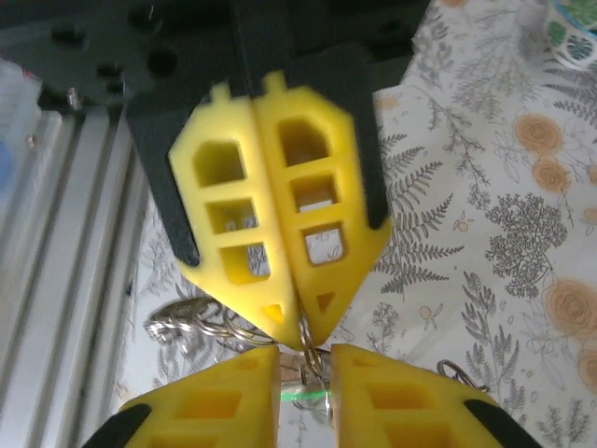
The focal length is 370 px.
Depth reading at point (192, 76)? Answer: It's about 0.076 m away.
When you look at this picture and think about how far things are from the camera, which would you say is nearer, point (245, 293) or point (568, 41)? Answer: Closer: point (245, 293)
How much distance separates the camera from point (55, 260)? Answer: 0.263 m, roughly.
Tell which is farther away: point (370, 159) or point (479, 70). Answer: Point (479, 70) is farther.
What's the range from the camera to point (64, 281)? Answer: Looks like 0.257 m.
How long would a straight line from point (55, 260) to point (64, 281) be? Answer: 0.019 m
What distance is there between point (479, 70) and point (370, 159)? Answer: I get 0.323 m.
